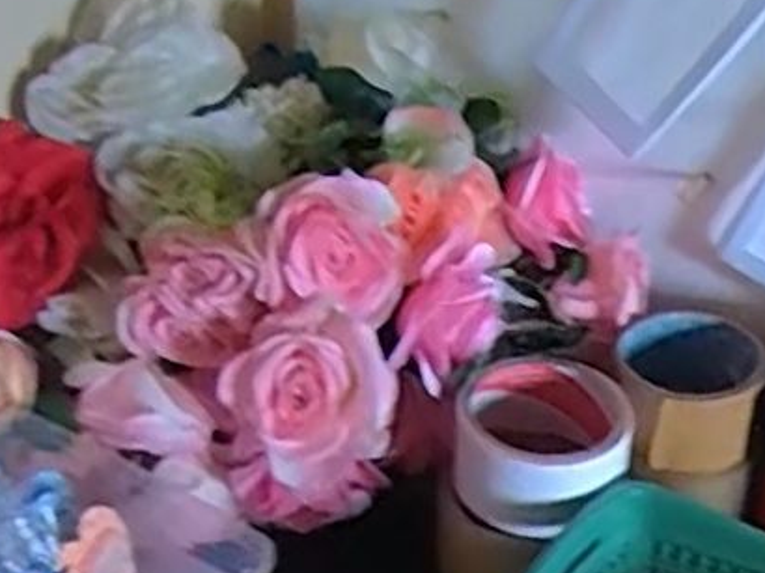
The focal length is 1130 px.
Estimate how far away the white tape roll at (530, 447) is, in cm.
59.5
